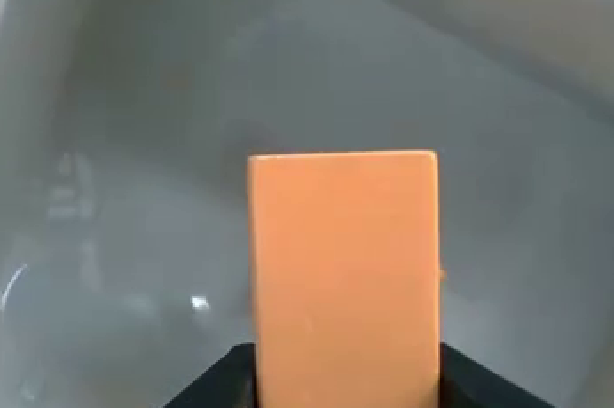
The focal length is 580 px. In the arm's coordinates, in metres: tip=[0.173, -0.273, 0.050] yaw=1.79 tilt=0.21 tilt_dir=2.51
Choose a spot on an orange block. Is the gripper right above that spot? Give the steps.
Orange block: pixel (346, 332)
Spot straight below the gripper: (344, 367)
Gap right in the image ≈ -0.005 m
Gap up in the image ≈ 0.013 m
Image right, in the arm's axes = (cos(yaw), sin(yaw)) = (cos(1.79), sin(1.79)) = (-0.217, 0.976)
Image up, in the arm's axes = (-sin(yaw), cos(yaw)) = (-0.976, -0.217)
Move = gap right × image right + gap up × image up = -0.005 × (-0.217, 0.976) + 0.013 × (-0.976, -0.217) = (-0.012, -0.008) m
New position = tip + move = (0.173, -0.273) + (-0.012, -0.008) = (0.161, -0.281) m
Distance to move = √((-0.012)² + (-0.008)²) = 0.014 m
Lined up (within 0.02 m)? 0.014 < 0.02, so yes
